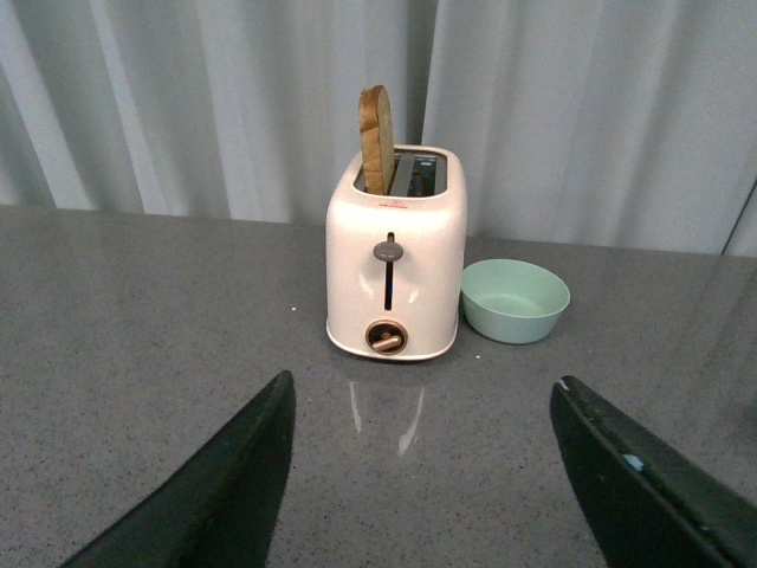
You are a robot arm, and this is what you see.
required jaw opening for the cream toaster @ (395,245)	0.118 meters
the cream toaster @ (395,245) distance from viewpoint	0.364 meters
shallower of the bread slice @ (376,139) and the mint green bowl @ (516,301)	The bread slice
